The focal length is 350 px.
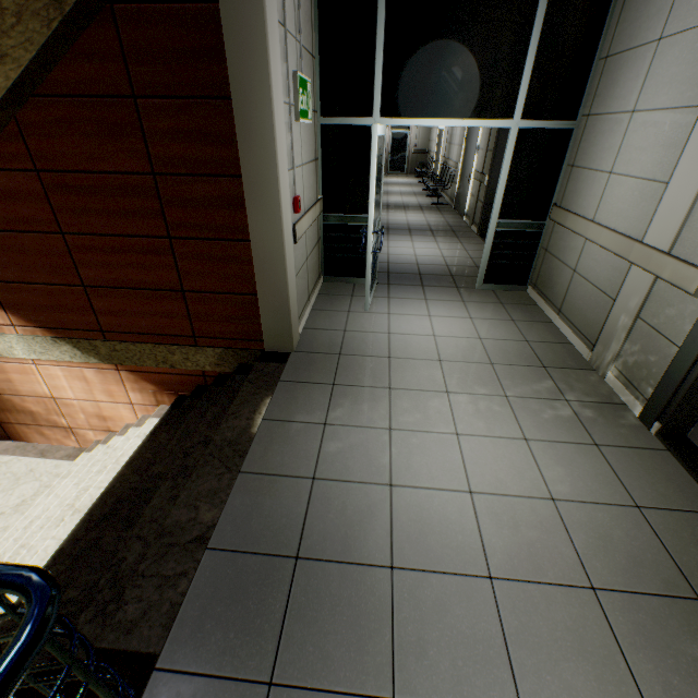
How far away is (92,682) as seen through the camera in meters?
0.96

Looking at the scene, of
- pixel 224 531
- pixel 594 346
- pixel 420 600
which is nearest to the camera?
pixel 420 600

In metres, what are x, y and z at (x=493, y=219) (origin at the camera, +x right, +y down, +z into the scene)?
(1.89, -1.69, 4.56)

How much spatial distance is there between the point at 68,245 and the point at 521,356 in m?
4.47

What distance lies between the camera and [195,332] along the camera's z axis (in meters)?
3.56

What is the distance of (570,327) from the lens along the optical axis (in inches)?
152

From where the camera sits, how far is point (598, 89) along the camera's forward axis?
363cm

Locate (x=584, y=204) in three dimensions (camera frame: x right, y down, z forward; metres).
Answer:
(2.53, -1.56, 3.76)

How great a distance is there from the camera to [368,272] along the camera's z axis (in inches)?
162

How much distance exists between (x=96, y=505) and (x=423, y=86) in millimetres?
5235

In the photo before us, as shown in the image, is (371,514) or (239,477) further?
(239,477)

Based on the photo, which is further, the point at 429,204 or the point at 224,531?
the point at 429,204

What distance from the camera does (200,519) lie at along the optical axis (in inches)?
79.4

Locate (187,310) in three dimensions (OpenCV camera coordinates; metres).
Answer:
(-1.59, -0.38, 3.44)

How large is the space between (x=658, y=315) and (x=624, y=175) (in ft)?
4.60

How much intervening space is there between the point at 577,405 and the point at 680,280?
114 centimetres

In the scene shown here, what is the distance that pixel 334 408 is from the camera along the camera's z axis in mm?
2848

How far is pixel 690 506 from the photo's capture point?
7.02 ft

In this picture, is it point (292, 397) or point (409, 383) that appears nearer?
point (292, 397)

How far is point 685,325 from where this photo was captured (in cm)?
245

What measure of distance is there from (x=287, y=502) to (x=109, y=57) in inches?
128

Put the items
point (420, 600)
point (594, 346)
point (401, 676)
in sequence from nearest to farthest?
point (401, 676)
point (420, 600)
point (594, 346)

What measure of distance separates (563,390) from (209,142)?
3556 mm
